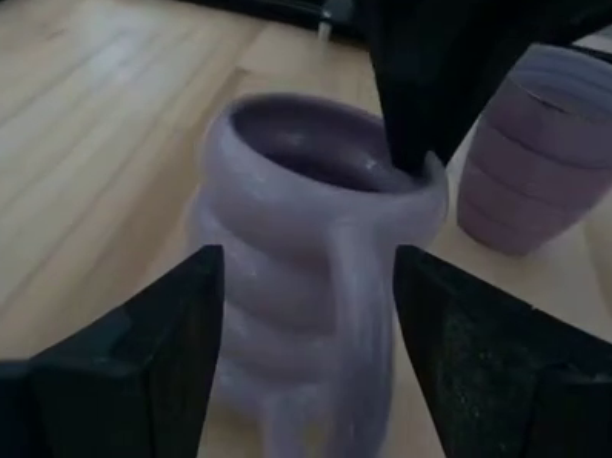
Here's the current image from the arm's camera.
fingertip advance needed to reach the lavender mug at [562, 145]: 13.6 centimeters
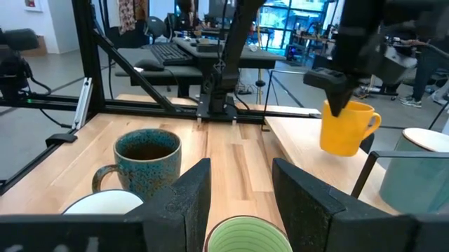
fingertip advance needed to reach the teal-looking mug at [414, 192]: 18.8 centimeters
